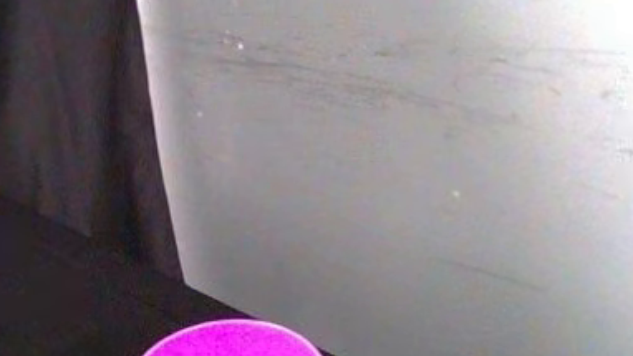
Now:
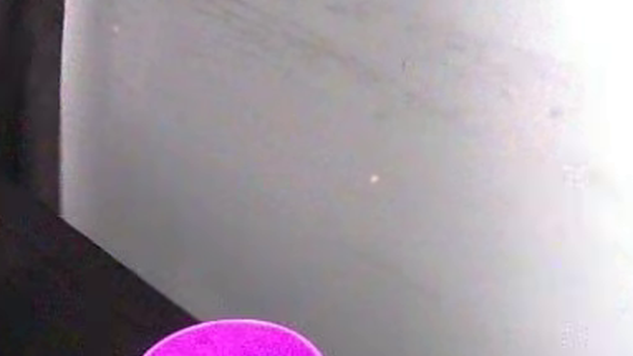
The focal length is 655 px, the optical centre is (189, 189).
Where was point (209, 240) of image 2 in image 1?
[321, 283]
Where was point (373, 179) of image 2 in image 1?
[455, 194]
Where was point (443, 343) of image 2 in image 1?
[563, 334]
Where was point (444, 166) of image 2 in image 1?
[516, 167]
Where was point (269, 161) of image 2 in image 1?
[357, 198]
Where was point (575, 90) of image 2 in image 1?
[616, 71]
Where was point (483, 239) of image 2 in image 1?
[571, 226]
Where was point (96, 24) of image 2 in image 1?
[182, 113]
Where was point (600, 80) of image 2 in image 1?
out of view
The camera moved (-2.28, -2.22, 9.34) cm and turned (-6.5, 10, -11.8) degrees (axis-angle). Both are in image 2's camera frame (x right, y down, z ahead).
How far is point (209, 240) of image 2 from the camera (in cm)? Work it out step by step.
In image 1: (321, 283)
Lens distortion: small
Corrected for the turn = (321, 283) rotated by (6.5, -10, 11.8) degrees = (191, 220)
Shift in y = 220 − 240 = -20 px
Pixels from centre = 220 − 189 = 31 px
Depth = (focal length × move down − pixels from centre × move ahead) / shift = (655 × (-2.22) − 31 × 9.34) / (-20) = (-1454.1 − 289.54) / (-20) = -1743.64 / (-20) = 87.2 cm
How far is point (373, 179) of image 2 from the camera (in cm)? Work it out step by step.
In image 1: (455, 194)
Lens distortion: small
Corrected for the turn = (455, 194) rotated by (6.5, -10, 11.8) degrees = (332, 162)
Shift in x = 332 − 373 = -41 px
Pixels from centre = 332 − 189 = 143 px
Depth = (focal length × move right − pixels from centre × move ahead) / shift = (655 × (-2.28) − 143 × 9.34) / (-41) = (-1493.4 − 1335.62) / (-41) = -2829.02 / (-41) = 69.0 cm
